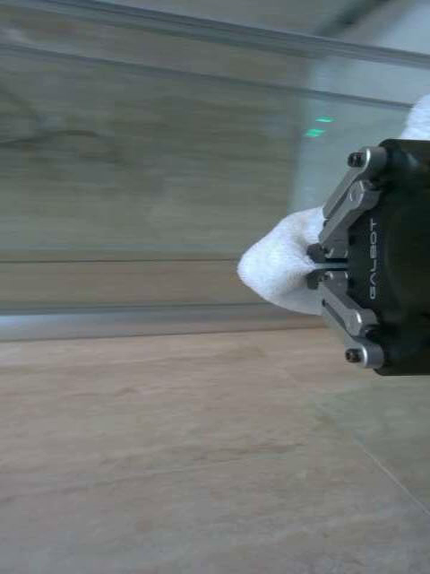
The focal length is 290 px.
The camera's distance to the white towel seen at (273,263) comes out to 19.1 centimetres.
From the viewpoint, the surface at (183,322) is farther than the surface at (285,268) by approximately 26.6 centimetres.
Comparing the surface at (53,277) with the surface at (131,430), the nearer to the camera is the surface at (131,430).
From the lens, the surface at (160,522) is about 18.7 centimetres away.
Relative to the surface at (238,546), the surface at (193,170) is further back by 41.2 centimetres.
